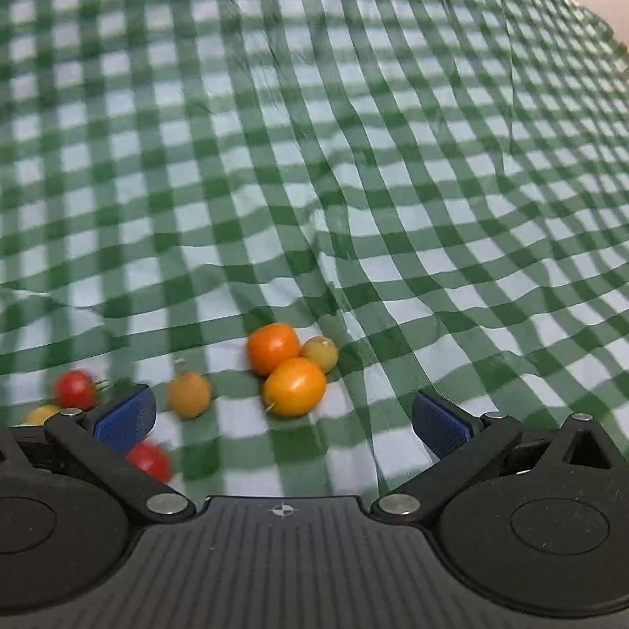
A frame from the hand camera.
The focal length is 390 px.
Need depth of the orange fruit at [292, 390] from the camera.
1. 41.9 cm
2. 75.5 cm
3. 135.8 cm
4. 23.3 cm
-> 4. 23.3 cm
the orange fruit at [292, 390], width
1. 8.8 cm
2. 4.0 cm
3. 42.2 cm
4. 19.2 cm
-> 2. 4.0 cm
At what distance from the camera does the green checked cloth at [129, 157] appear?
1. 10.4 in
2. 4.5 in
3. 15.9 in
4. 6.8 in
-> 3. 15.9 in
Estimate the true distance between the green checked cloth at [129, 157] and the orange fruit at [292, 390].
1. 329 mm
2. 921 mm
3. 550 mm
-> 1. 329 mm
